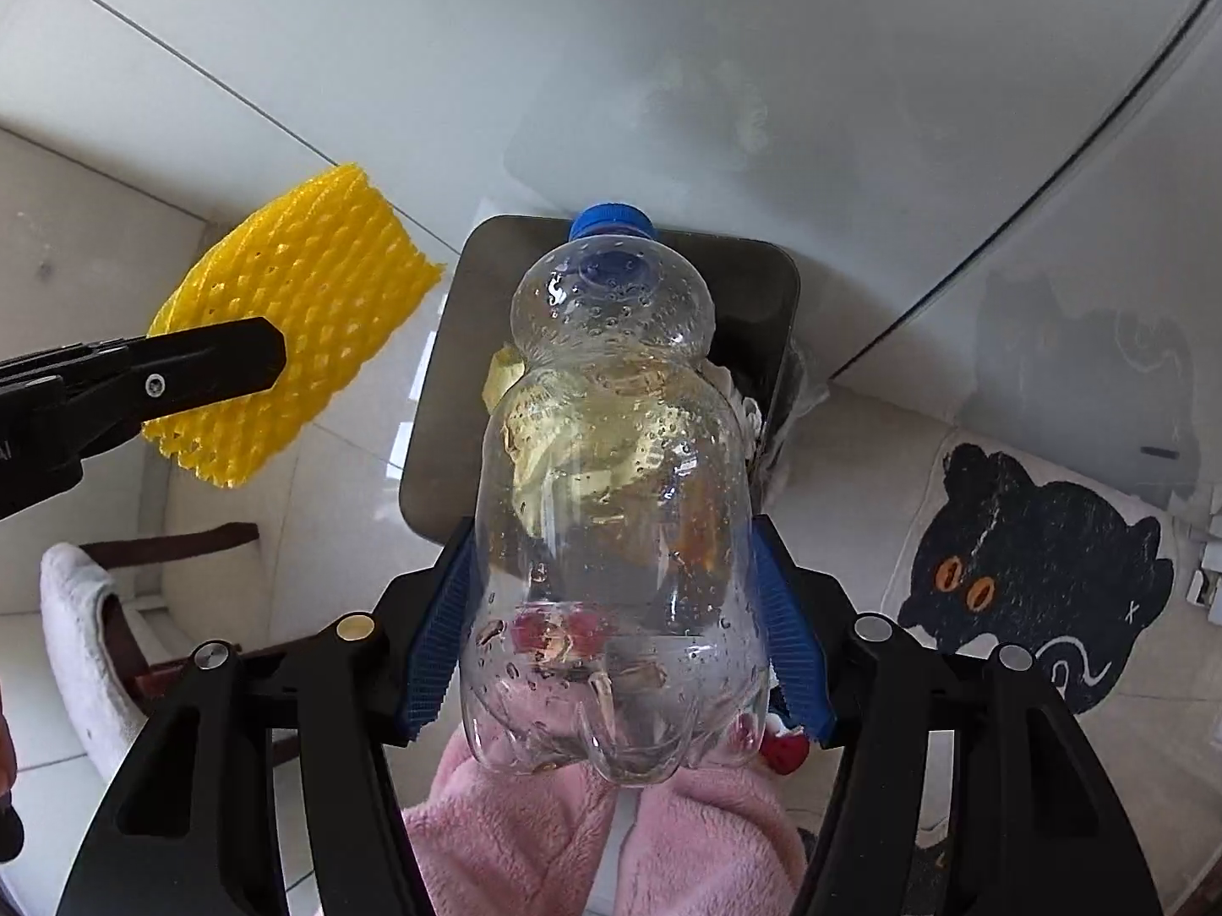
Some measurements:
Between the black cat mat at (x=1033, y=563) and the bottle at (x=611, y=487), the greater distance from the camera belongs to the black cat mat.
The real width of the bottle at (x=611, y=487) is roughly 5.5 centimetres.
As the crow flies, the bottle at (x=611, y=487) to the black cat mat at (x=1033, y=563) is 70.1 centimetres.
